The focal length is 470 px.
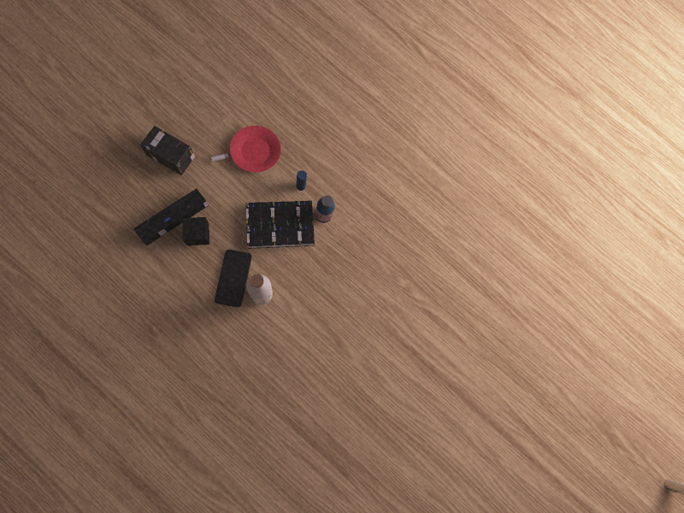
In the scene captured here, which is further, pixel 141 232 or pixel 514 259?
pixel 514 259

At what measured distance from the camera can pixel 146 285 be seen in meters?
1.286

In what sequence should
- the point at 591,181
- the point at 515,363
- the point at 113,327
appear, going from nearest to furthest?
the point at 113,327
the point at 515,363
the point at 591,181

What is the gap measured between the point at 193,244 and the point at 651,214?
56.11 inches

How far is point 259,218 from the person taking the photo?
1337 mm

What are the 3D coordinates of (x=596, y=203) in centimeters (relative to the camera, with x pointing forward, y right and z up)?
(150.3, 80.8, 17.0)

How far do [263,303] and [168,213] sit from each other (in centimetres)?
35.9

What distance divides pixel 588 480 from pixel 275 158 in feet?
4.158

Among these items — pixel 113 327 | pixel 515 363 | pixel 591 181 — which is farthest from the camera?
pixel 591 181

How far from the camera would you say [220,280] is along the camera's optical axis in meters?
1.303

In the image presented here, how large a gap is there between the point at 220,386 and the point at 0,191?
0.805m

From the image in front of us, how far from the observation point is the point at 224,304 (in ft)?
4.239

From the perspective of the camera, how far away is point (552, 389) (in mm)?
1356

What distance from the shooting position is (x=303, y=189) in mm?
1388

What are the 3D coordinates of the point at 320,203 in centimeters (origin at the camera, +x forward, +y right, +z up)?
(128.5, -5.9, 14.3)

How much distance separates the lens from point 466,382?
133.1 cm

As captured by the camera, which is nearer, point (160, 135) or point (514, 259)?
point (160, 135)

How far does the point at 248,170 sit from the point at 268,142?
112 millimetres

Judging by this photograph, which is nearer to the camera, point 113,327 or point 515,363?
point 113,327

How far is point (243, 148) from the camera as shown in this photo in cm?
139.9

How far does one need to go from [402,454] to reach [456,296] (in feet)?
1.518

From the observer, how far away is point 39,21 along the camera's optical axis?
1.414 metres

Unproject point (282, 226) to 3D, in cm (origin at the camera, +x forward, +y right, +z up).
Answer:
(134.0, -16.8, 8.6)
